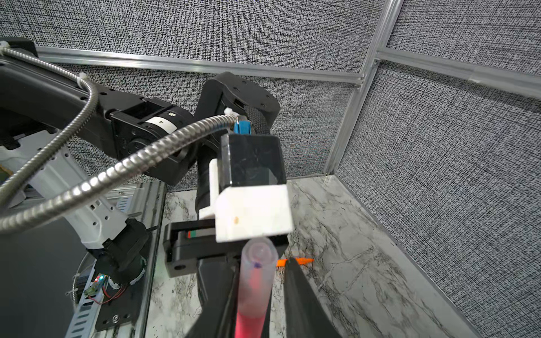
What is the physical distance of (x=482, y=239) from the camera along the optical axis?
0.459 metres

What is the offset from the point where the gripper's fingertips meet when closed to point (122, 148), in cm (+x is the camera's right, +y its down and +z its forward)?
(-14.8, -6.6, 10.2)

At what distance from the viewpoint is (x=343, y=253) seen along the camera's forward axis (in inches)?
21.94

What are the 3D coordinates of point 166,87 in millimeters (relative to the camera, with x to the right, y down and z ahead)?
(-286, -211, 557)

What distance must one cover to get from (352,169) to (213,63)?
678 millimetres

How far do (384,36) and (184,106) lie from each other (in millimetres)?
693

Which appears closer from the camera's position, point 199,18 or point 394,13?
point 199,18

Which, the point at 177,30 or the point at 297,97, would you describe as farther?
the point at 297,97

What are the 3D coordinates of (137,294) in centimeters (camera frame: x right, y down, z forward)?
(-27.3, 26.2, 40.7)

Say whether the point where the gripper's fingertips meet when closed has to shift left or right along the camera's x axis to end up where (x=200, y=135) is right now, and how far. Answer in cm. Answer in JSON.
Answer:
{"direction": "left", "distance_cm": 3.3}

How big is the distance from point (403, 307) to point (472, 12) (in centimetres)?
68.0

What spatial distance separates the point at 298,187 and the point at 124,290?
597mm

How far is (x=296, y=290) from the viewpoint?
0.233 feet

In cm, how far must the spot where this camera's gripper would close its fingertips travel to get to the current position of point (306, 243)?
51.9

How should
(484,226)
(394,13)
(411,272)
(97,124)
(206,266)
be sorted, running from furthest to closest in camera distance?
1. (394,13)
2. (411,272)
3. (484,226)
4. (97,124)
5. (206,266)

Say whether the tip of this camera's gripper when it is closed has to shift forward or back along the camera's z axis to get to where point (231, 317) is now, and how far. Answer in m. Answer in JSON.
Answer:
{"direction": "back", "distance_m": 0.017}

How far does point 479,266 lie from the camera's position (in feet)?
1.519

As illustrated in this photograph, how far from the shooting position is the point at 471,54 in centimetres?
45.5

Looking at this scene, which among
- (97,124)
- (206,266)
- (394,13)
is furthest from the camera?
(394,13)

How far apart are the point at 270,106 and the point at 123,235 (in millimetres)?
384

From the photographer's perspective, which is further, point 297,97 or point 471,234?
point 297,97

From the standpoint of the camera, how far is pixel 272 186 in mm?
79

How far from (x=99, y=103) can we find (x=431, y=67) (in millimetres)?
708

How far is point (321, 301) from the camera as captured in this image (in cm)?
44.9

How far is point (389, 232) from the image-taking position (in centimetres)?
65.4

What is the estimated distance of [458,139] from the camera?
0.492 meters

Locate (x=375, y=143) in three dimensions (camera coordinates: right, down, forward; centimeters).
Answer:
(42.8, -7.3, 72.3)
